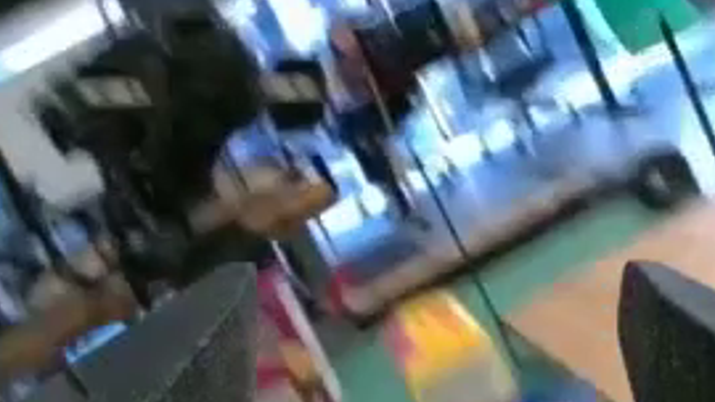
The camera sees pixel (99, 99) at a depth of 585mm.
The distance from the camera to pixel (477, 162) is 4556mm.
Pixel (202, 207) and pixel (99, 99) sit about 163mm from each other.
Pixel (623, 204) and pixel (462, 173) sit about 3787mm from each other.
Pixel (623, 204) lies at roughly 810mm from the camera.
